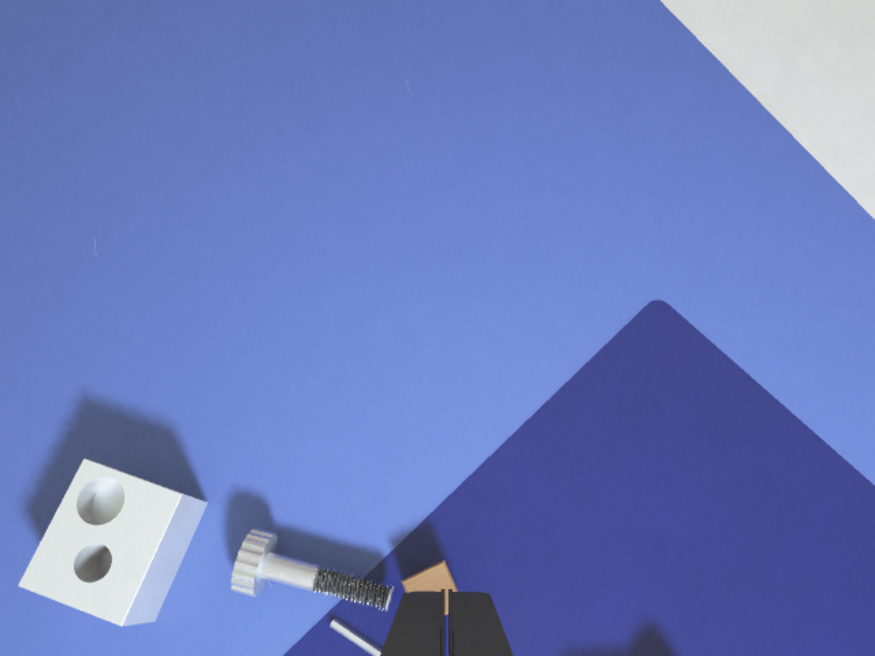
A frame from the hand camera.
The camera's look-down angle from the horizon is 70 degrees.
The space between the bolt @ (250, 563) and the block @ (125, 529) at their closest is 0.041 m.
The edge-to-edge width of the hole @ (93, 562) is 0.022 m.
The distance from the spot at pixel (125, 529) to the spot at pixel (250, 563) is 0.076 m.
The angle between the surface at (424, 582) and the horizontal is 0 degrees.
